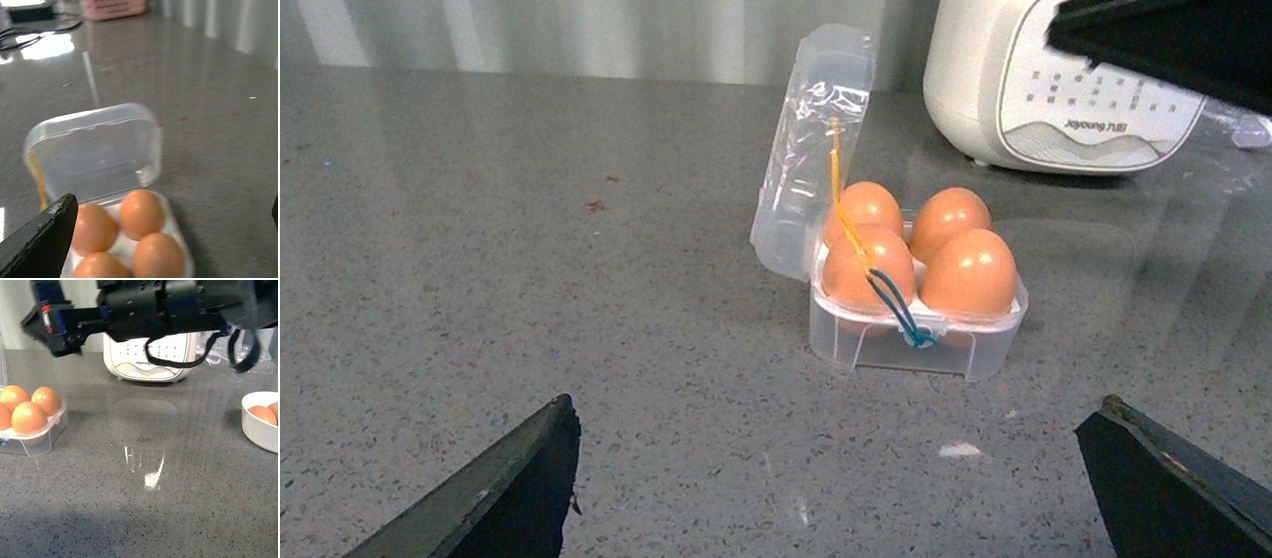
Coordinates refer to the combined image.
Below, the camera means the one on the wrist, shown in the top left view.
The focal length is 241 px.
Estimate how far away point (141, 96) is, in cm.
46.2
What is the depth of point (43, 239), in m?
0.076
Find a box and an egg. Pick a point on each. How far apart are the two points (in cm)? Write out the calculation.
Box: at (178, 240), depth ~ 19.5 cm
Egg: at (157, 260), depth ~ 16.8 cm
Difference across the image ~ 1.8 cm
Depth difference = 19.5 - 16.8 = 2.7 cm
Distance = sqrt(difference across the image**2 + depth difference**2) = sqrt(1.8**2 + 2.7**2) = 3.2 cm
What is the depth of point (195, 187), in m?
0.287
